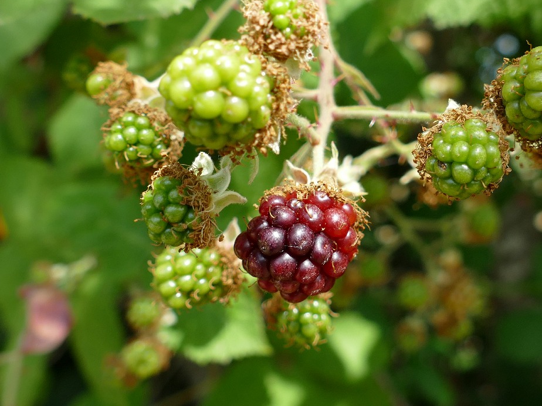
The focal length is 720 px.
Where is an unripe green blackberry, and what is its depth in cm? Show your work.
Pixel: (225, 96)
Endpoints: (162, 77), (286, 114)
Size in pixels = sqrt((286 - 162)^2 + (114 - 77)^2) = 129 px
Physical size ≈ 1.8 cm
Depth = focal length * physical size / size in pixels = 720 * 1.8 / 129 = 10.0 cm
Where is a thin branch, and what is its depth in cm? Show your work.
Pixel: (382, 115)
Endpoints: (332, 112), (436, 118)
Size in pixels = sqrt((436 - 332)^2 + (118 - 112)^2) = 104 px
Physical size ≈ 1.7 cm
Depth = focal length * physical size / size in pixels = 720 * 1.7 / 104 = 11.8 cm
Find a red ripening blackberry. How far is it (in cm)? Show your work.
Pixel: (301, 240)
Endpoints: (250, 274), (354, 203)
Size in pixels = sqrt((354 - 250)^2 + (274 - 203)^2) = 126 px
Physical size ≈ 1.8 cm
Depth = focal length * physical size / size in pixels = 720 * 1.8 / 126 = 10.3 cm
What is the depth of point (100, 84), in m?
0.139
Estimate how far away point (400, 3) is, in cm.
15.6
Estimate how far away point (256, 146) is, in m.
0.106
